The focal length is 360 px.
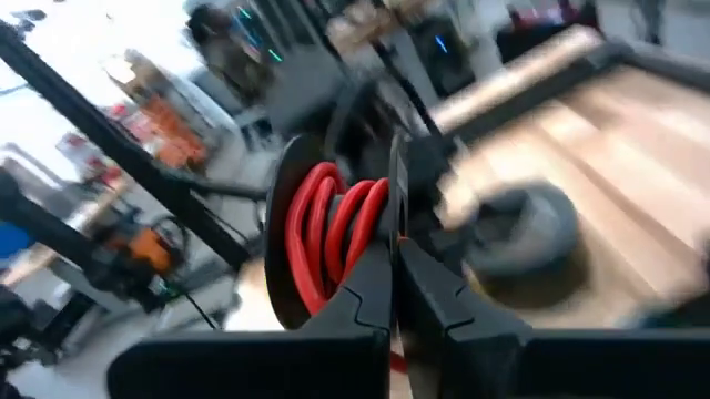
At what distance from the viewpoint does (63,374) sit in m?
2.645

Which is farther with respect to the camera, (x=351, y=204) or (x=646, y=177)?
(x=646, y=177)

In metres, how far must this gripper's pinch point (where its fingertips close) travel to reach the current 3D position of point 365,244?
0.009

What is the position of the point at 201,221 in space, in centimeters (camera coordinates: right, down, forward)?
(-28.0, 4.6, 65.6)

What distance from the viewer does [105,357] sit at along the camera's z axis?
248.7 centimetres

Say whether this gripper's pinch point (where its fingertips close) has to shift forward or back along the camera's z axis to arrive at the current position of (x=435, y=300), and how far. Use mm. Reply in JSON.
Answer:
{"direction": "back", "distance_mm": 42}

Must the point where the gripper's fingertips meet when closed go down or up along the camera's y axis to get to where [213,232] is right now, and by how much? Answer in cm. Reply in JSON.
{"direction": "down", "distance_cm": 4.9}

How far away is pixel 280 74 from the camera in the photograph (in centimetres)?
26.2

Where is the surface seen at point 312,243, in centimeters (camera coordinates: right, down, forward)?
(-1.3, 1.5, 11.3)

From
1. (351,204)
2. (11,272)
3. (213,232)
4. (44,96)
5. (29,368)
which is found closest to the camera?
(351,204)

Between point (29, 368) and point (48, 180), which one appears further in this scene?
point (48, 180)

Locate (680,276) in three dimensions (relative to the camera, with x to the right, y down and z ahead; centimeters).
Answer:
(26.2, 6.5, 28.3)

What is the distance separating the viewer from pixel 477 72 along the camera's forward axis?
2629 millimetres

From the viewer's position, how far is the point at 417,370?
77 mm

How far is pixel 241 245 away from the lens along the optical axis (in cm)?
70.6

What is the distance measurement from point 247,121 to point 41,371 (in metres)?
2.693

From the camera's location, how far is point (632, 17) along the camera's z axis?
2.071 meters

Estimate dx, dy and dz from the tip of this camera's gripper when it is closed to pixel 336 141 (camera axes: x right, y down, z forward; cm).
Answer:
(-2.2, -5.6, 13.8)

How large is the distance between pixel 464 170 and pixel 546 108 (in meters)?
0.159

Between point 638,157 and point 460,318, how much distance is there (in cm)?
44.5

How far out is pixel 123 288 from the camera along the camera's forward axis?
0.732m

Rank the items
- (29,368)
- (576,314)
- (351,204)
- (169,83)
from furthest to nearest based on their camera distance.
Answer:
(169,83)
(29,368)
(576,314)
(351,204)

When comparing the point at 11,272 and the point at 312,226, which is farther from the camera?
the point at 11,272

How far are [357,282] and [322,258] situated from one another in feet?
0.133

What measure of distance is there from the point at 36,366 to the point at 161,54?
3.426 meters

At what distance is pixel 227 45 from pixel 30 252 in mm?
2087

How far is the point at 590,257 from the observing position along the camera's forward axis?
33.4 cm
